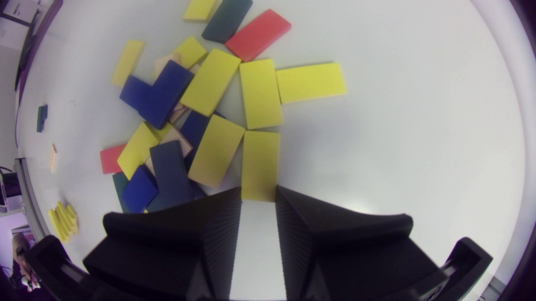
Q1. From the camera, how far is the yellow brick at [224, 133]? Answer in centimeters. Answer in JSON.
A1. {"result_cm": 11}

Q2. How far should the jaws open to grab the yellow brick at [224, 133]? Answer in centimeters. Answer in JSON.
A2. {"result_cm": 2}

